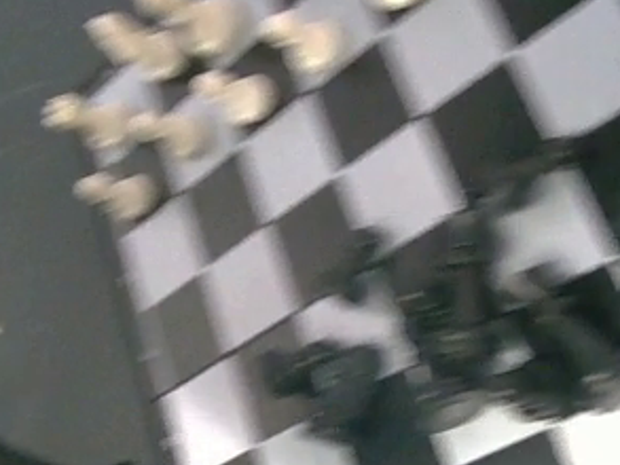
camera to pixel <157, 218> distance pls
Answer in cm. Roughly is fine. I'd estimate 31 cm.
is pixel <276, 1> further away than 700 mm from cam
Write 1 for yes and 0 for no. 0
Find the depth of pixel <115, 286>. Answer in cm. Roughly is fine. Maybe 32 cm.
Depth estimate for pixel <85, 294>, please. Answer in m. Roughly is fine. Its depth is about 0.35 m.
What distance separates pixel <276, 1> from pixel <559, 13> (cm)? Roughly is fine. ~10 cm
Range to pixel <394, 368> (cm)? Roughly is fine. The camera is 23 cm from pixel <394, 368>.
